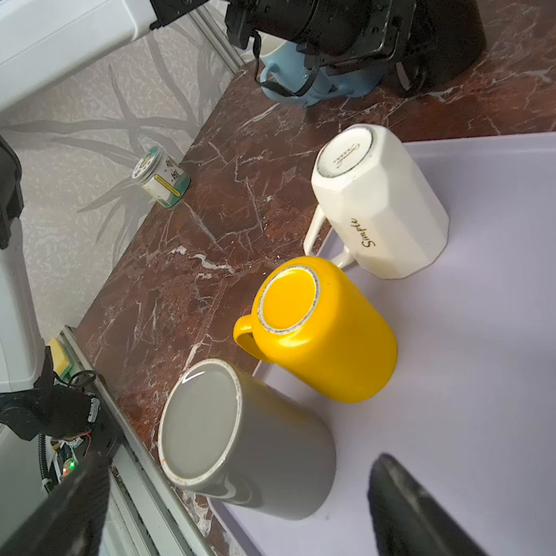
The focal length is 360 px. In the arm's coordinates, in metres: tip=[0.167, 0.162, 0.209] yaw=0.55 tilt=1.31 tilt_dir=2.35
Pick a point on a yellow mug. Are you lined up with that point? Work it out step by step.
Yellow mug: pixel (315, 329)
Spot straight below the gripper: (453, 549)
Error right in the image: about -0.016 m
Error up in the image: about 0.102 m
Image right, in the arm's axes = (cos(yaw), sin(yaw)) = (cos(0.55), sin(0.55)) = (0.853, 0.523)
Image up, in the arm's axes = (-sin(yaw), cos(yaw)) = (-0.523, 0.853)
Move = error right * image right + error up * image up = -0.016 * (0.853, 0.523) + 0.102 * (-0.523, 0.853) = (-0.067, 0.079) m
Goal = tip + move = (0.167, 0.162) + (-0.067, 0.079) = (0.100, 0.241) m
Length of the move = sqrt((-0.067)^2 + 0.079^2) = 0.104 m
Lined up (within 0.02 m)? 0.104 >= 0.02, so no
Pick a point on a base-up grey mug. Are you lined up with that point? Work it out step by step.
Base-up grey mug: pixel (244, 446)
Spot straight below the gripper: (453, 549)
Error right in the image: about -0.070 m
Error up in the image: about 0.044 m
Image right, in the arm's axes = (cos(yaw), sin(yaw)) = (cos(0.55), sin(0.55)) = (0.853, 0.523)
Image up, in the arm's axes = (-sin(yaw), cos(yaw)) = (-0.523, 0.853)
Move = error right * image right + error up * image up = -0.070 * (0.853, 0.523) + 0.044 * (-0.523, 0.853) = (-0.083, 0.001) m
Goal = tip + move = (0.167, 0.162) + (-0.083, 0.001) = (0.084, 0.163) m
Length of the move = sqrt((-0.083)^2 + 0.001^2) = 0.083 m
Lined up (within 0.02 m)? 0.083 >= 0.02, so no
